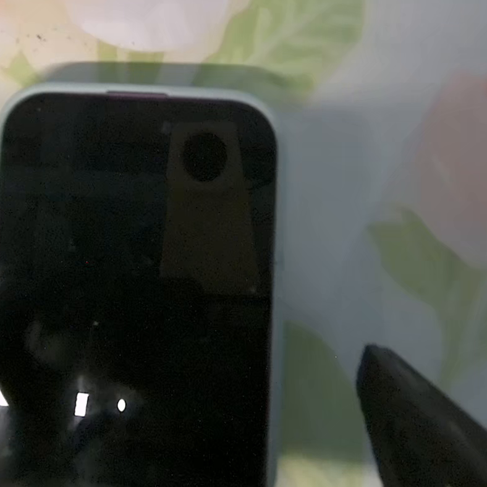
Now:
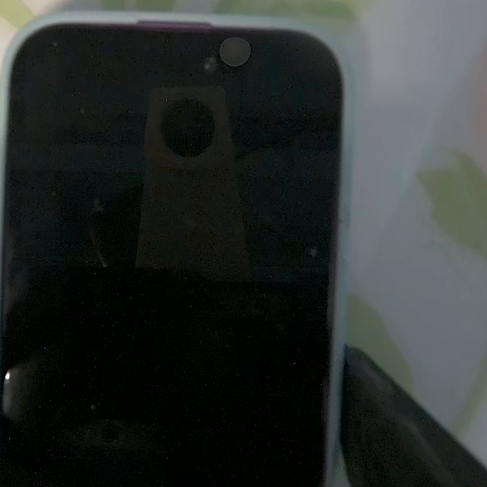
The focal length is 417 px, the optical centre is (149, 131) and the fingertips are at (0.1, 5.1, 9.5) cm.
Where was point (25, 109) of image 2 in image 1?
[13, 161]
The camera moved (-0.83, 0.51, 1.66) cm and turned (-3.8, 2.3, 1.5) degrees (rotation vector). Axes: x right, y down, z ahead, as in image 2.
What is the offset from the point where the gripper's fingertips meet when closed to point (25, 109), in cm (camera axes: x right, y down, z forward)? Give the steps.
Match in image 1: (13, 161)
Lens distortion: small, but non-square pixels can throw off triangulation
Estimated depth ≈ 8.6 cm
Right of the camera = (x - centre x) * depth / focal length = (25 - 149) * 8.6 / 417 = -2.6 cm
Down from the camera = (y - centre y) * depth / focal length = (109 - 131) * 8.6 / 417 = -0.5 cm
Offset = (right, down, depth) - fingertips = (-2.6, -0.5, 8.6) - (0.1, 5.1, 9.5) = (-2.7, -5.6, -0.9) cm
Between the fingers? no
